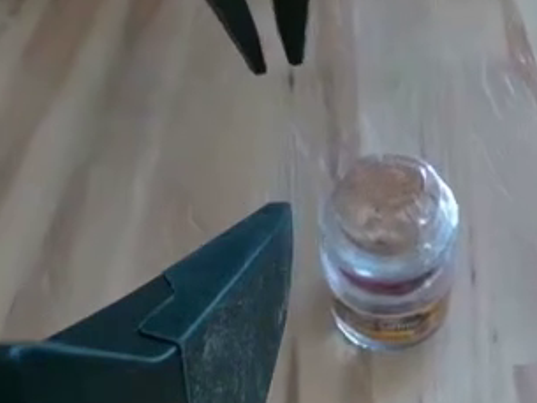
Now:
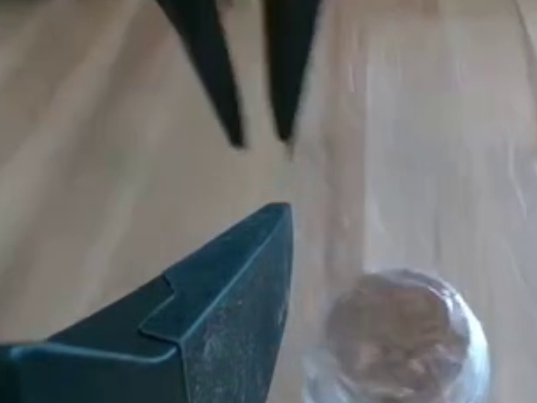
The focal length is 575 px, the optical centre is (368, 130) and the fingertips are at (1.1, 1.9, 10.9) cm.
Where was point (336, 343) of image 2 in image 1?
[341, 210]
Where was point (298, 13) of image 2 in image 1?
out of view
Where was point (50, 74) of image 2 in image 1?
[69, 37]
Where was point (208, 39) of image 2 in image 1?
out of view
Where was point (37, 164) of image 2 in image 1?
[73, 112]
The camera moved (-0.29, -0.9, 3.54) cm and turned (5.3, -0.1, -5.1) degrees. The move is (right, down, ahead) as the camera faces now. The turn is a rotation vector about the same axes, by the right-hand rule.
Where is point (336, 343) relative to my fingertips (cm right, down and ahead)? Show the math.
In image 1: (341, 210)
Lens distortion: small
Corrected for the turn = (341, 210) rotated by (-5.3, 0.1, 5.1) degrees = (332, 262)
Disparity in y = 262 - 343 = -81 px
Pixels from centre = 262 - 130 = 132 px
Depth = (focal length * move down - pixels from centre * move ahead) / disparity = (575 * (-0.9) - 132 * 3.54) / (-81) = (-517.5 - 467.28) / (-81) = -984.78 / (-81) = 12.2 cm
Right of the camera = (x - centre x) * depth / focal length = (336 - 368) * 12.2 / 575 = -0.7 cm
Down from the camera = (y - centre y) * depth / focal length = (343 - 130) * 12.2 / 575 = 4.5 cm
Offset = (right, down, depth) - fingertips = (-0.7, 4.5, 12.2) - (1.1, 1.9, 10.9) = (-1.8, 2.6, 1.3) cm
Between the fingers? no
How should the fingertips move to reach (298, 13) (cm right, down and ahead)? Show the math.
In image 1: out of view, so can't triangulate
Depth: about 16.7 cm
Right of the camera = (x - centre x) * depth / focal length = (298 - 368) * 16.7 / 575 = -2.0 cm
Down from the camera = (y - centre y) * depth / focal length = (13 - 130) * 16.7 / 575 = -3.4 cm
Offset = (right, down, depth) - fingertips = (-2.0, -3.4, 16.7) - (1.1, 1.9, 10.9) = (-3.1, -5.3, 5.8) cm
Between the fingers? no
